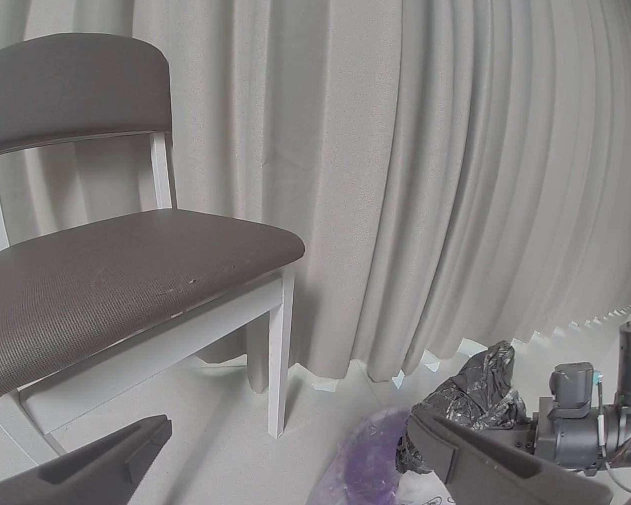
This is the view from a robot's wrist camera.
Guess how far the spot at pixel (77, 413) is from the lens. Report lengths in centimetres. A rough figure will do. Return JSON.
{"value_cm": 13}
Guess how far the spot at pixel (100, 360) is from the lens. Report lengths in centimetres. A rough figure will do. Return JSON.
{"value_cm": 15}
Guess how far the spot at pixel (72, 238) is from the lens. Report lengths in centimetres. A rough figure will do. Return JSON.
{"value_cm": 28}
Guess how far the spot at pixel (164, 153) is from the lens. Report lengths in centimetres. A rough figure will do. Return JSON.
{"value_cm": 49}
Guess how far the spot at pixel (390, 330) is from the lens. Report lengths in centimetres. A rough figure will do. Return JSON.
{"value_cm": 59}
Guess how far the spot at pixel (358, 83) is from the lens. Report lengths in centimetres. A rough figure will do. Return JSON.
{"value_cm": 44}
